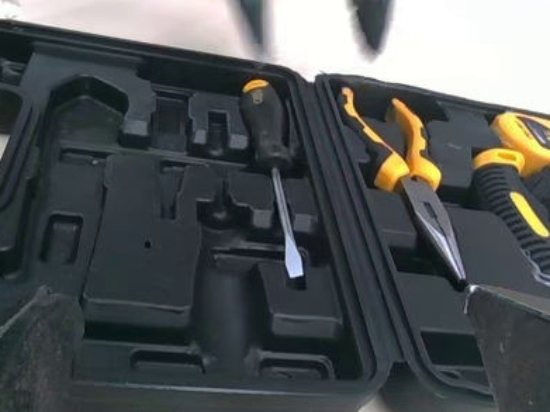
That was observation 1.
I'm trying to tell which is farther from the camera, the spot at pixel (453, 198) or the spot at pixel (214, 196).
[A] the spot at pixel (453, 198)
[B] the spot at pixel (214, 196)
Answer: A
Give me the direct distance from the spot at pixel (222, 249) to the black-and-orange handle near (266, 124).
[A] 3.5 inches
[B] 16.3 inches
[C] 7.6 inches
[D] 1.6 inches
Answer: A
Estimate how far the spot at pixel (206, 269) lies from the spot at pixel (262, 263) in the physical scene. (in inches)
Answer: 0.9 inches
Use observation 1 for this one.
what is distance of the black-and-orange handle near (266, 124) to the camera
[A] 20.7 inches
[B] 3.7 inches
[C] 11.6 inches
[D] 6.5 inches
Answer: C
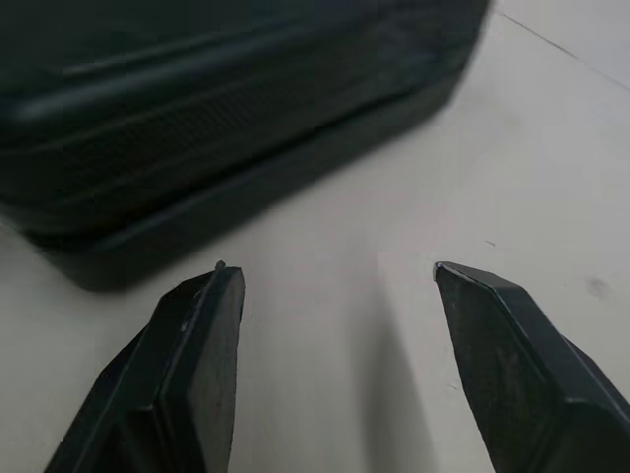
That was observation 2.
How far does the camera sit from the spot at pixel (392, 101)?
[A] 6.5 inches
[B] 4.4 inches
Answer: A
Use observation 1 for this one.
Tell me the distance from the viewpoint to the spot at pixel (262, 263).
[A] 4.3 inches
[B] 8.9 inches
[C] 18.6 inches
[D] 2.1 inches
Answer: B
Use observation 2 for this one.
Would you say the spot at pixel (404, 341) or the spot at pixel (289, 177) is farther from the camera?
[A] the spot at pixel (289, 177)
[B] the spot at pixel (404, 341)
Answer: A
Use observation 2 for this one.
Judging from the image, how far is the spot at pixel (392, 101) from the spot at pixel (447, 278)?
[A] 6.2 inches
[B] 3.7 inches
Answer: B
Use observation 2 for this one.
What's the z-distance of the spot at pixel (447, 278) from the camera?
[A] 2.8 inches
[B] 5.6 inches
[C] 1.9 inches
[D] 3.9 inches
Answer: D
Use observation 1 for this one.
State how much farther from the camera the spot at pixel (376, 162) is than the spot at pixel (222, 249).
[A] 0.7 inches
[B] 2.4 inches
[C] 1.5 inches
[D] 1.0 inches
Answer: B
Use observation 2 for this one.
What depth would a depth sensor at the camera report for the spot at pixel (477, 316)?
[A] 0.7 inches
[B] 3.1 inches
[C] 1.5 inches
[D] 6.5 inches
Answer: B
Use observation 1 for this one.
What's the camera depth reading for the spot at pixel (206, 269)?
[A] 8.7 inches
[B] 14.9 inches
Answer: A
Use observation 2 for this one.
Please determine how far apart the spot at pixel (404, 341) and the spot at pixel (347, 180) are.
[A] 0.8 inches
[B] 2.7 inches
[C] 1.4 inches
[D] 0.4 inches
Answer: B
